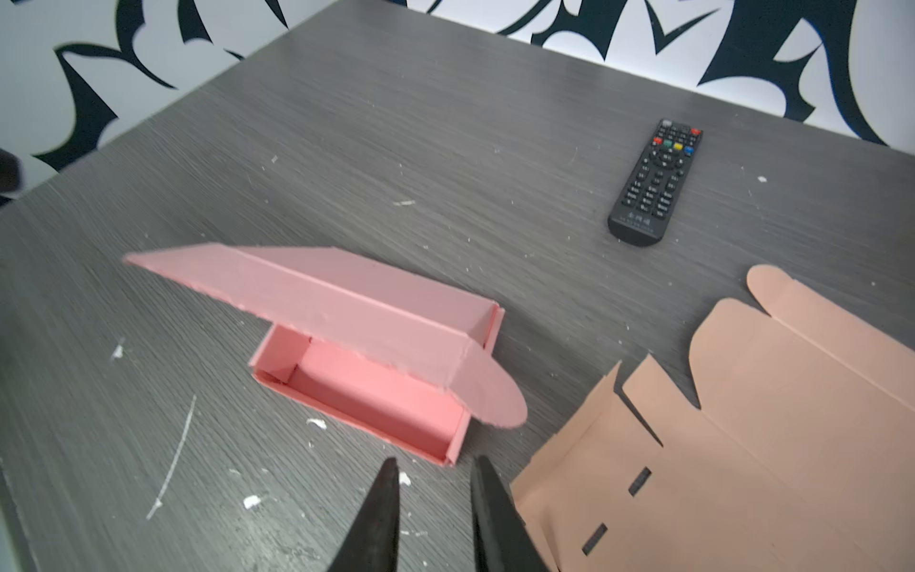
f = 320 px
1. Does the remote fall inside the right half of the frame?
1: no 2: yes
2
2. If I widen the canvas only on the side where the remote lies relative to the gripper, do I extend the right or left edge?
1: right 2: left
1
